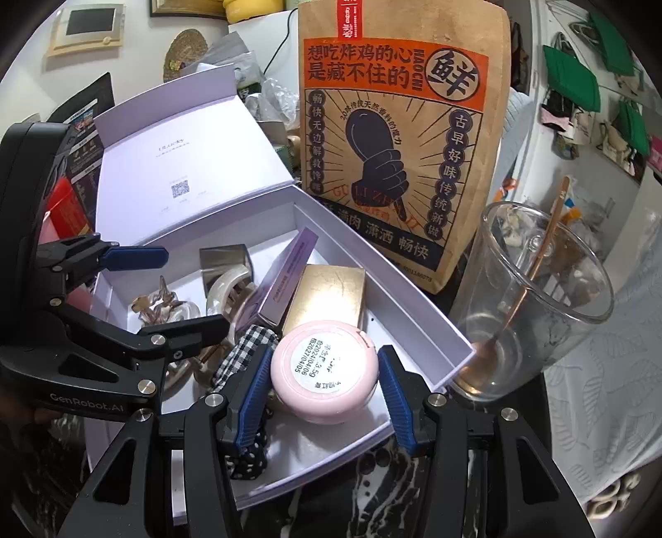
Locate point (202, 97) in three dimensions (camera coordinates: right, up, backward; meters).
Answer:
(-0.182, 0.273, -0.269)

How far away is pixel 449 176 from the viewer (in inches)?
5.61

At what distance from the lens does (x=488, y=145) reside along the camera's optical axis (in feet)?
0.37

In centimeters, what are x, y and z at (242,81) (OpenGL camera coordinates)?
(-17.5, 42.2, -39.0)

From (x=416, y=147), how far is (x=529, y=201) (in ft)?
6.46

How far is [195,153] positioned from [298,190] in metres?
0.14

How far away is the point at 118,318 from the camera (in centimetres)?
18.4

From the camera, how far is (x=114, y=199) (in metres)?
0.20

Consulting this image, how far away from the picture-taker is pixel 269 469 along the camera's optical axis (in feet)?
0.40

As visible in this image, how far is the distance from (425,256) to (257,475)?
0.20 m

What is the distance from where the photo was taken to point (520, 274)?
7.7cm

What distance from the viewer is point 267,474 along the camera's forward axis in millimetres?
118

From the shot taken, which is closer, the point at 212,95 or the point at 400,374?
the point at 400,374

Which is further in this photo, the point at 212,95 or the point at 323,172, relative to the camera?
the point at 212,95

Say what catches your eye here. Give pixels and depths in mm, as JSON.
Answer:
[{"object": "pink round case", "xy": [325, 373], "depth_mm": 102}]

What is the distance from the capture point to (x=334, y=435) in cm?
13.6

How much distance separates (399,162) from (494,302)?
0.382 ft
